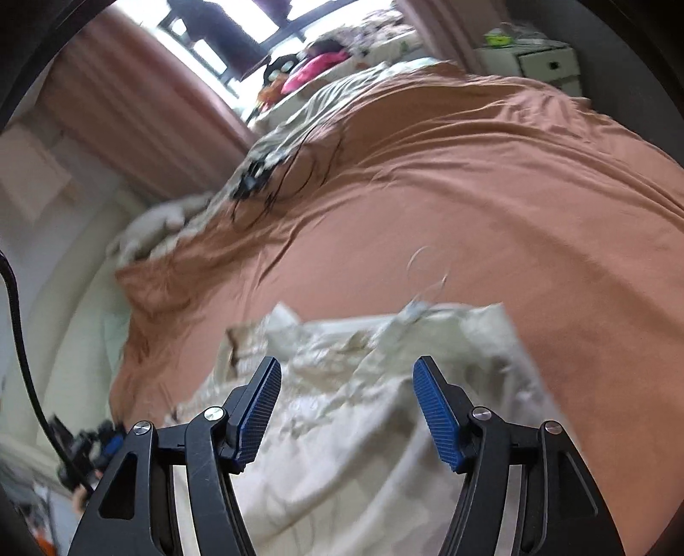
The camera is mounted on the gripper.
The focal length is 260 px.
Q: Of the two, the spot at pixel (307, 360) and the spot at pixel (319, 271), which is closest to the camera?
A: the spot at pixel (307, 360)
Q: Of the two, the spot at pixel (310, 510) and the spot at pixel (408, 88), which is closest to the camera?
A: the spot at pixel (310, 510)
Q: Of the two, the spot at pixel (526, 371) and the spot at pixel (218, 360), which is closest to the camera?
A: the spot at pixel (526, 371)
